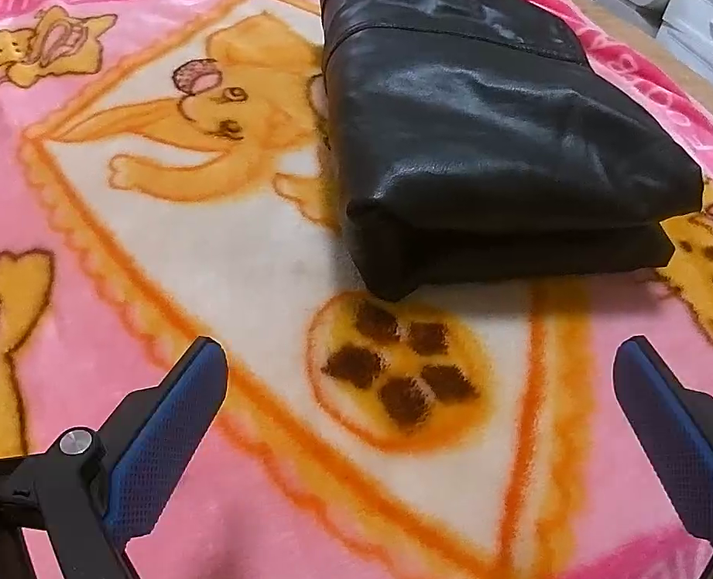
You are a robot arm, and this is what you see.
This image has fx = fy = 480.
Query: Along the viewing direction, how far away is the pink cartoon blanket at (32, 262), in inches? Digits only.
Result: 9.1
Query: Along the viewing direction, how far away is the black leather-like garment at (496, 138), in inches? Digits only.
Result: 8.7
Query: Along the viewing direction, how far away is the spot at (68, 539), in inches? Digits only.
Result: 2.1
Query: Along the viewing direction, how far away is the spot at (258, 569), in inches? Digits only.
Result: 6.2
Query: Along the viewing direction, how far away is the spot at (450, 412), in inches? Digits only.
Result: 8.3
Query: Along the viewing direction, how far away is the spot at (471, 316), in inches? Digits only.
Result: 9.8
